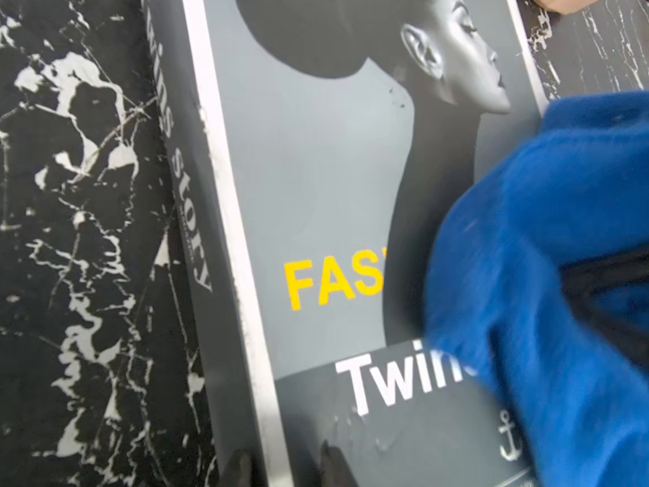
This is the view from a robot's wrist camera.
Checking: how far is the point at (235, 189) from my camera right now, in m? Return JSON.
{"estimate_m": 0.099}
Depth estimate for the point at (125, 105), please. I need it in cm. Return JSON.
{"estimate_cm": 11.9}
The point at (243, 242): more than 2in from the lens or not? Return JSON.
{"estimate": true}
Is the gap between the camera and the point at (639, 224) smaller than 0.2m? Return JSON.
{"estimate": true}
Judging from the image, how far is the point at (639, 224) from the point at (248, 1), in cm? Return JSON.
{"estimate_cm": 14.2}
